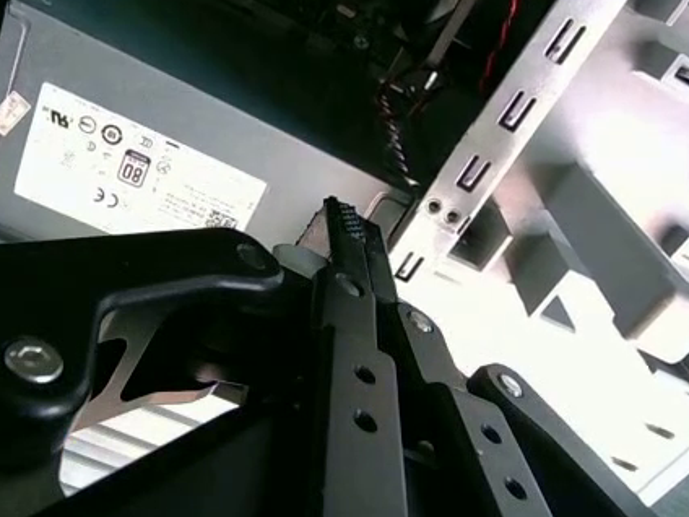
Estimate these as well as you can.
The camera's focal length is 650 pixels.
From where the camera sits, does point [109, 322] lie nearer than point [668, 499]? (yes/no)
yes
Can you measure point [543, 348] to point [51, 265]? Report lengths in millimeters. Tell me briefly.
Roughly 408 millimetres in a straight line.
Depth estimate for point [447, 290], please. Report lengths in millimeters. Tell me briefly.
The camera is 423 millimetres from point [447, 290].
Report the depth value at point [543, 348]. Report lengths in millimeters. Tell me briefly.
It's 450 millimetres away.
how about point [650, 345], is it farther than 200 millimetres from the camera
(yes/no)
yes
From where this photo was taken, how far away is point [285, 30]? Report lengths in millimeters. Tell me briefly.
It's about 327 millimetres away.
